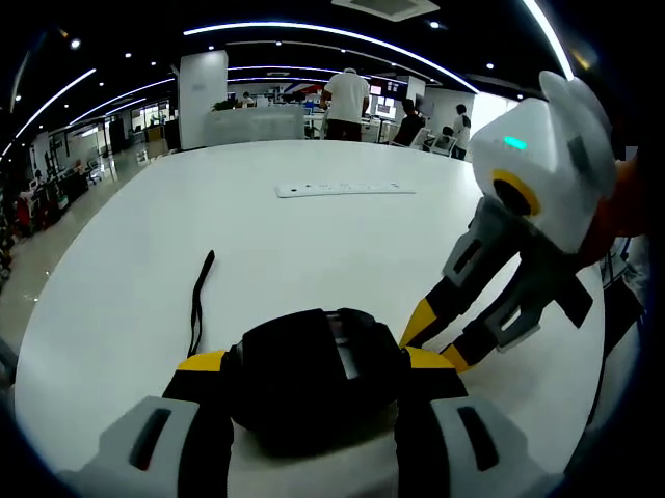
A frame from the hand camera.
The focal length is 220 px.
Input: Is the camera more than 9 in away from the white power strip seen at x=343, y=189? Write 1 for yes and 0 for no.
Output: 1
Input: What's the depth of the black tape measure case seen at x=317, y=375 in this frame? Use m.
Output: Estimated at 0.067 m.
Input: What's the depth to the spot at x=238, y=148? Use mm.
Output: Depth: 687 mm.
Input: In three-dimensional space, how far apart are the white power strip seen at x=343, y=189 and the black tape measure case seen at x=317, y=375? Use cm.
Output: The distance is about 38.4 cm.
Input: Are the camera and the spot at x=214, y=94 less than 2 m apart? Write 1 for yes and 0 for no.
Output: 0
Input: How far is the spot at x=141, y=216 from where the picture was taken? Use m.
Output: Looks like 0.288 m.
